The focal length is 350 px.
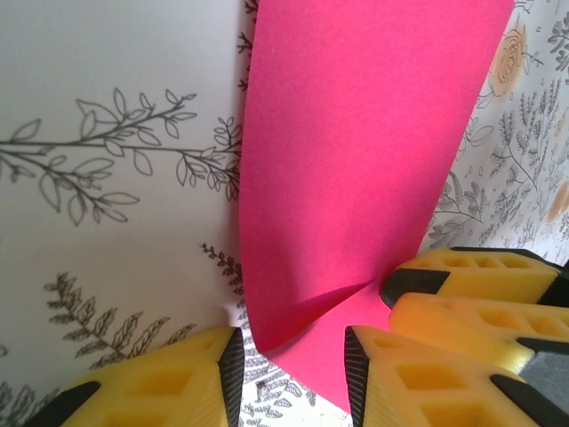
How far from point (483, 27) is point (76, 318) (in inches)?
5.86

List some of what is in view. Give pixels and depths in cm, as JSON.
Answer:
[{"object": "table", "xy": [107, 222], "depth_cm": 6.4}, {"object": "paper", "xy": [356, 151], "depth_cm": 9.9}]

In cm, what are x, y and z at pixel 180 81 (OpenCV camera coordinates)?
(-2.0, -2.4, 6.4)

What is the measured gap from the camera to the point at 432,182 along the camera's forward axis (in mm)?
135

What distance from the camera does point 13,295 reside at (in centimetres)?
5.8

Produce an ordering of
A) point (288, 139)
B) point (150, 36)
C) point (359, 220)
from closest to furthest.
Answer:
1. point (150, 36)
2. point (288, 139)
3. point (359, 220)

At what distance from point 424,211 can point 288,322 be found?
7.4 cm

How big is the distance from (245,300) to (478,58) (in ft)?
0.390

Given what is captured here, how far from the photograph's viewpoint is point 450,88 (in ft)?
0.396

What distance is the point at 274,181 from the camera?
0.084 m

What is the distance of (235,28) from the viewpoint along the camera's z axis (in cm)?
6.7

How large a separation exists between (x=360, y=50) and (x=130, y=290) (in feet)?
0.256

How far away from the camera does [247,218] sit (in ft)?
0.270

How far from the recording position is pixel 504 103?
0.160 metres

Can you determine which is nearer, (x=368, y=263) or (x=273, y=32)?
(x=273, y=32)

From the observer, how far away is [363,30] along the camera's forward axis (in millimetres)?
85

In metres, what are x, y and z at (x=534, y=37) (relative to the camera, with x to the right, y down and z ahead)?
(0.112, -0.080, 0.156)
